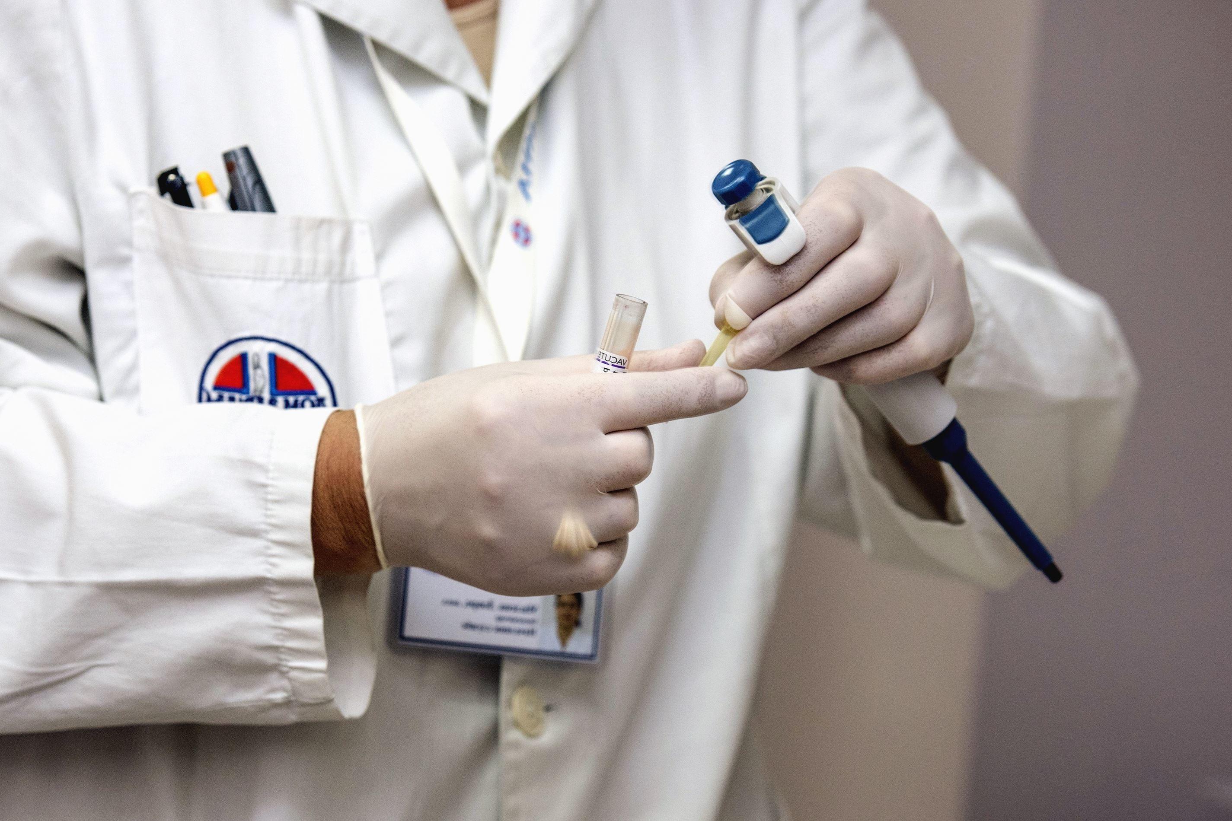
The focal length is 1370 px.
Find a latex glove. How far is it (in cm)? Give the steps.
Location: (524, 466)
Opposite edges: (372, 517), (745, 388)
Apparent size = sqrt((745 - 372)^2 + (517 - 388)^2) = 395 px
Actual size ≈ 16.9 cm
Distance from the camera = focal length * actual size / apparent size = 1370 * 16.9 / 395 = 58.6 cm
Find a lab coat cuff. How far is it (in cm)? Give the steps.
Location: (306, 598)
Opposite edges: (283, 411), (333, 717)
Apparent size = sqrt((333 - 283)^2 + (717 - 411)^2) = 310 px
Actual size ≈ 13.6 cm
Distance from the camera = focal length * actual size / apparent size = 1370 * 13.6 / 310 = 60.1 cm
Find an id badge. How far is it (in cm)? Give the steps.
Location: (493, 619)
Opposite edges: (394, 607), (599, 631)
Apparent size = sqrt((599 - 394)^2 + (631 - 607)^2) = 206 px
Actual size ≈ 10.2 cm
Distance from the camera = focal length * actual size / apparent size = 1370 * 10.2 / 206 = 67.8 cm
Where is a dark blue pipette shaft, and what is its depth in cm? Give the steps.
Location: (991, 496)
Opposite edges: (940, 432), (1058, 580)
Apparent size = sqrt((1058 - 940)^2 + (580 - 432)^2) = 189 px
Actual size ≈ 9.2 cm
Distance from the camera = focal length * actual size / apparent size = 1370 * 9.2 / 189 = 66.7 cm
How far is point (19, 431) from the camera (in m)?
0.591
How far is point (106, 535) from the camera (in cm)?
58.7
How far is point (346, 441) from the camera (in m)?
0.609
